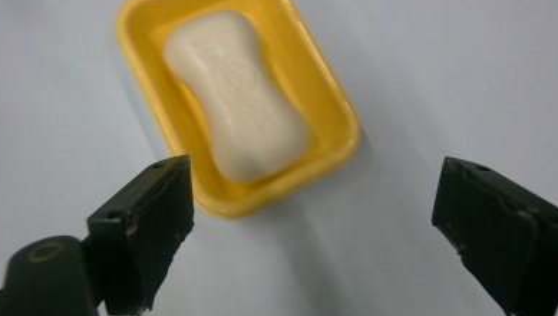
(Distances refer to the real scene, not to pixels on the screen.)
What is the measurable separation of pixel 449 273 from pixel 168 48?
0.677 ft

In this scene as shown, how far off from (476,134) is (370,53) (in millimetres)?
88

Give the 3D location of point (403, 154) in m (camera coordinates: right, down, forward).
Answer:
(0.080, -0.002, 0.198)

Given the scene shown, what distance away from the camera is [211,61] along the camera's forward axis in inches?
6.03

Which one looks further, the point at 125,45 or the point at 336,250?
the point at 336,250

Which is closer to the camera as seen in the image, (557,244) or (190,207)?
(557,244)

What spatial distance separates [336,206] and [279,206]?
0.114 ft

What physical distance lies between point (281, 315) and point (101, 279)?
0.134 m

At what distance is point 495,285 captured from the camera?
70mm

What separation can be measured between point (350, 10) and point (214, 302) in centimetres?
20.5

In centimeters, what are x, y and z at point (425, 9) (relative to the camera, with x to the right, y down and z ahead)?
(10.3, -10.5, 21.8)

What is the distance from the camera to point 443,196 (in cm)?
8.8

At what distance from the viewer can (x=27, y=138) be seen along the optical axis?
0.598ft

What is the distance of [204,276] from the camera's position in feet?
0.579

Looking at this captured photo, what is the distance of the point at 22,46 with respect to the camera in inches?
7.54

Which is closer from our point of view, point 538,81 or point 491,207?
point 491,207

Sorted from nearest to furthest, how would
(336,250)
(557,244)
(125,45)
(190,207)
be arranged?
(557,244) < (190,207) < (125,45) < (336,250)

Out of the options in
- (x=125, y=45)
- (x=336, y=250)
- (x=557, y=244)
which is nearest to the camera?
(x=557, y=244)

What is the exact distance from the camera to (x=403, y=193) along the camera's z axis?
7.61 inches

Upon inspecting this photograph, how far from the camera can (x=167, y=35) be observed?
18.0cm

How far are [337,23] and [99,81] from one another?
0.516ft

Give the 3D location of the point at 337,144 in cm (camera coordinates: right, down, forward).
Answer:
(3.1, -0.7, 16.3)

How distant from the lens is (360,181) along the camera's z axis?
0.193 m
